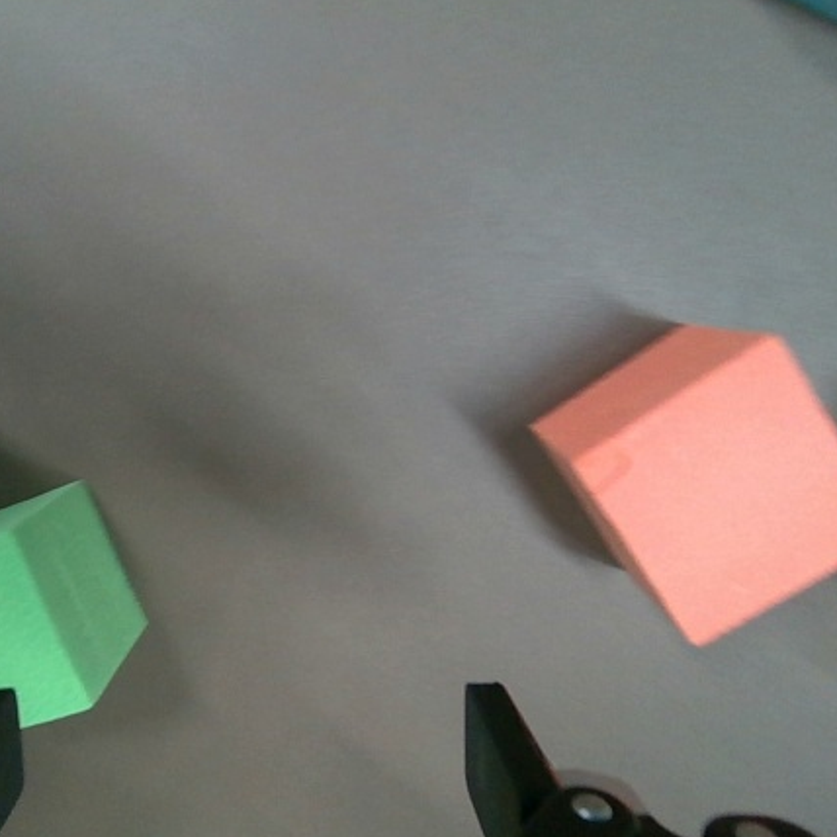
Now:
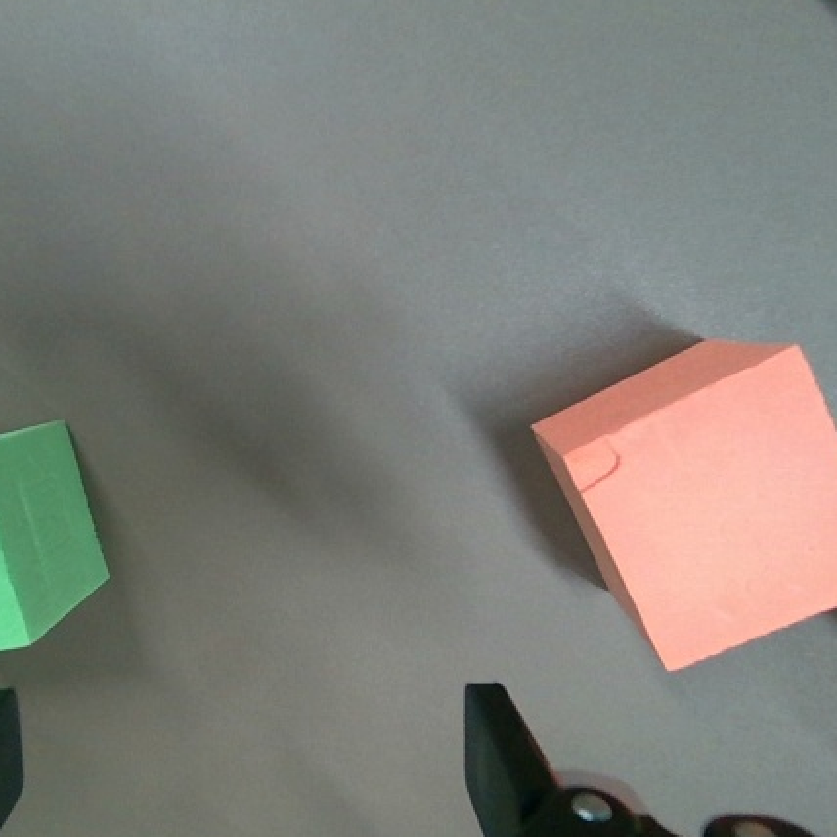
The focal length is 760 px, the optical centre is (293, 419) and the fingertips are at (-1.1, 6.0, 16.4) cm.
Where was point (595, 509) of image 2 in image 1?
[610, 508]
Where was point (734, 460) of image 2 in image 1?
[731, 447]
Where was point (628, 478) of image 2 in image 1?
[637, 475]
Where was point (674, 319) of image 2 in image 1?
[652, 309]
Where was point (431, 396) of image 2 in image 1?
[432, 410]
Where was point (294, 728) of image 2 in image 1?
[342, 739]
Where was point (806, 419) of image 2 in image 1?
[793, 402]
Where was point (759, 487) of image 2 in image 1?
[757, 469]
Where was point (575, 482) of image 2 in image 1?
[587, 483]
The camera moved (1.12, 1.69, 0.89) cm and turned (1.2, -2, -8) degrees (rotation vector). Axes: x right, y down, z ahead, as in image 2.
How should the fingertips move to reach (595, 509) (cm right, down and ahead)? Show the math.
Same point in image 1: (610, 508)
Lens distortion: small
Without the rotation = (610, 508) rotated by (-1.2, 2, 8) degrees = (626, 572)
Disparity in y = 572 - 509 = 63 px
Pixels from centre = 572 - 419 = 153 px
Depth = (focal length * move down - pixels from centre * move ahead) / disparity = (760 * 1.69 - 153 * 0.89) / 63 = (1284.4 - 136.17) / 63 = 1148.23 / 63 = 18.2 cm
Right of the camera = (x - centre x) * depth / focal length = (595 - 293) * 18.2 / 760 = 7.2 cm
Down from the camera = (y - centre y) * depth / focal length = (509 - 419) * 18.2 / 760 = 2.2 cm
Offset = (right, down, depth) - fingertips = (7.2, 2.2, 18.2) - (-1.1, 6.0, 16.4) = (8.3, -3.8, 1.8) cm
Between the fingers? no
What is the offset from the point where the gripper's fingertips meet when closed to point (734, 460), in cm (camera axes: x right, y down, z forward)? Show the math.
Same point in image 1: (731, 447)
Lens distortion: small
Without the rotation = (731, 447) rotated by (-1.2, 2, 8) degrees = (758, 528)
Disparity in y = 528 - 460 = 68 px
Pixels from centre = 528 - 419 = 109 px
Depth = (focal length * move down - pixels from centre * move ahead) / disparity = (760 * 1.69 - 109 * 0.89) / 68 = (1284.4 - 97.01) / 68 = 1187.39 / 68 = 17.5 cm
Right of the camera = (x - centre x) * depth / focal length = (734 - 293) * 17.5 / 760 = 10.2 cm
Down from the camera = (y - centre y) * depth / focal length = (460 - 419) * 17.5 / 760 = 0.9 cm
Offset = (right, down, depth) - fingertips = (10.2, 0.9, 17.5) - (-1.1, 6.0, 16.4) = (11.3, -5.1, 1.1) cm
Between the fingers? no
